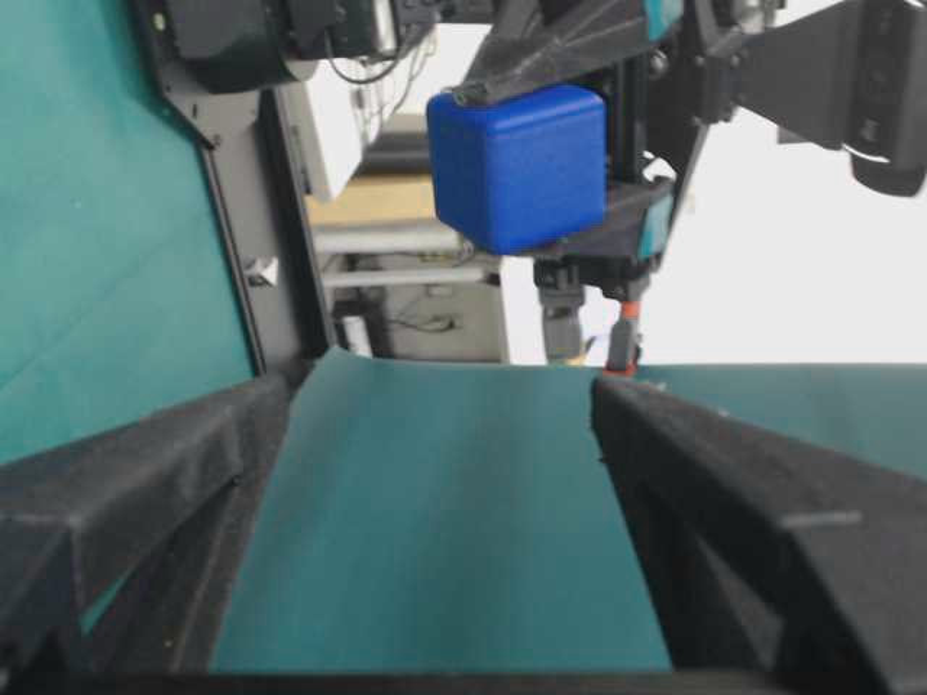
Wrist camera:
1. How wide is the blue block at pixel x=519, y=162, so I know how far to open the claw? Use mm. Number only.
50
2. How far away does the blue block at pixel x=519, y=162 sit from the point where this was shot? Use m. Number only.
0.257
